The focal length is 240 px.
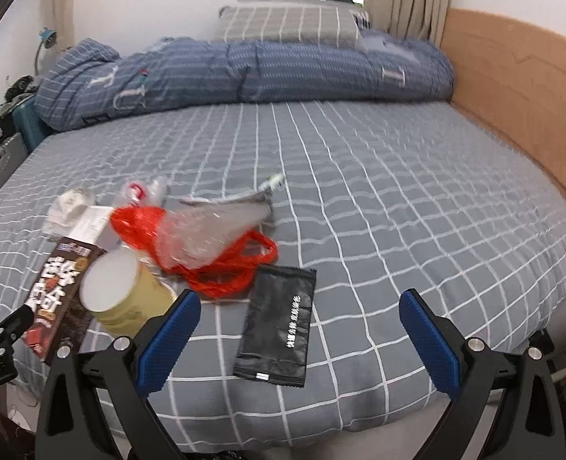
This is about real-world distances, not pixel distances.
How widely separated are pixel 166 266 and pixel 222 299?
6.8 centimetres

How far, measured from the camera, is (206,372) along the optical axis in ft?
0.569

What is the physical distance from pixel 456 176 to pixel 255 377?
505mm

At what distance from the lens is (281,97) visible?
0.726m

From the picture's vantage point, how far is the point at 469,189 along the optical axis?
0.374m

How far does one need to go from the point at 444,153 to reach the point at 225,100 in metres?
0.686

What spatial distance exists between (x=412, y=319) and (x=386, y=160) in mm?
415

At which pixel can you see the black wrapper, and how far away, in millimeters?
[280, 323], 208 millimeters

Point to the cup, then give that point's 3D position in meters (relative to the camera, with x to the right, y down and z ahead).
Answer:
[125,296], at (-0.116, 0.048, 0.147)

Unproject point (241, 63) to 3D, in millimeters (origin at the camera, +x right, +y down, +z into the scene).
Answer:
(-142, -521, 632)

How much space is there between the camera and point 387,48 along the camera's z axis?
2.382 feet

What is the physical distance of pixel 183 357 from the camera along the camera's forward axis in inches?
7.07

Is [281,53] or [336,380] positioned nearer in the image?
[336,380]

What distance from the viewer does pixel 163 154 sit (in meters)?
0.474

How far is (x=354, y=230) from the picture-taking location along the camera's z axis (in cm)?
30.7

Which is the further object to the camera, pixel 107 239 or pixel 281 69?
pixel 281 69

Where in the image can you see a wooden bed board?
(534, 117)

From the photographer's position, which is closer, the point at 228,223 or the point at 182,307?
the point at 182,307

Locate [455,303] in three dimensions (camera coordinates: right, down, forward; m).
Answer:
(0.188, 0.084, 0.211)

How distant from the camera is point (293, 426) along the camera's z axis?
0.158 metres
